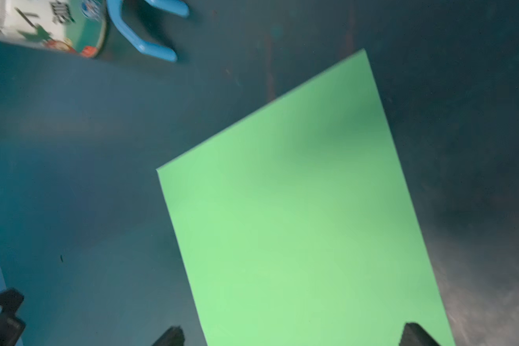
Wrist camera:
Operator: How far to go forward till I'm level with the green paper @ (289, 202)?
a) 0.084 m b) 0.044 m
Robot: a
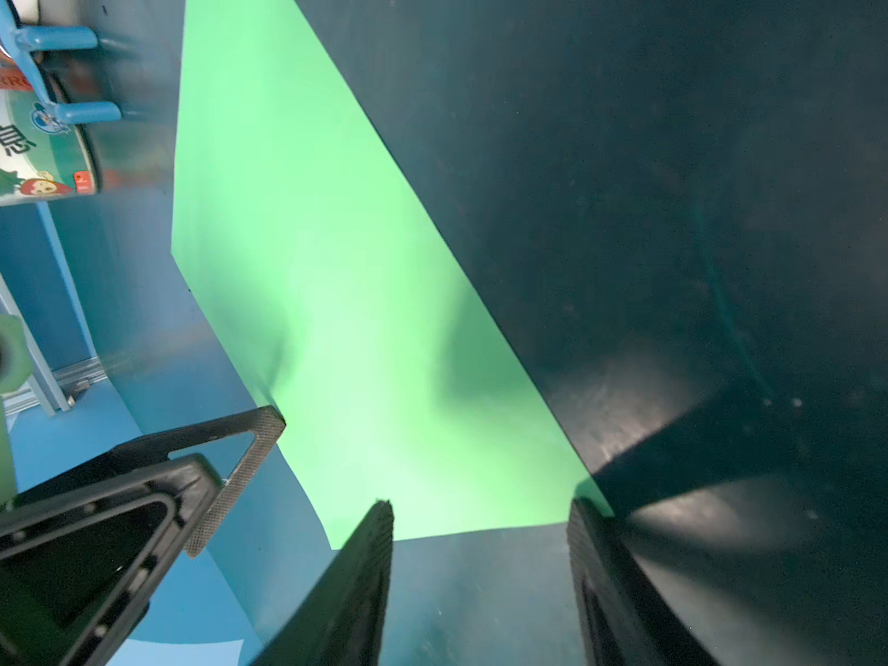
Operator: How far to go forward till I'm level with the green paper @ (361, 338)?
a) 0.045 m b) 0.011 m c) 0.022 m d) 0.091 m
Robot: a
